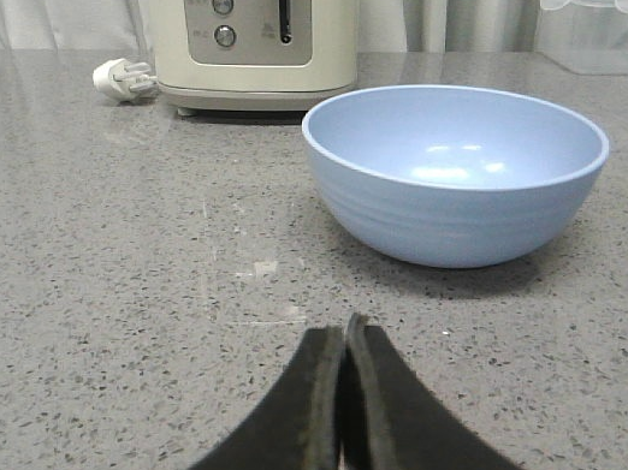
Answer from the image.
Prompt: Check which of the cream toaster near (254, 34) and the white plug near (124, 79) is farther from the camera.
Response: the white plug

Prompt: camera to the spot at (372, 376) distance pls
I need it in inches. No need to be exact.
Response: 4 inches

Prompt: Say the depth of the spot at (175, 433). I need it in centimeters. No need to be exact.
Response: 18 centimeters

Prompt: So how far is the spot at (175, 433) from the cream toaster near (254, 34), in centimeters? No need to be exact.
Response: 29 centimeters

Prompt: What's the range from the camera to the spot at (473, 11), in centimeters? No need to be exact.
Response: 66 centimeters

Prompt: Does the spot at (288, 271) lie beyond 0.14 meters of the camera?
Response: yes

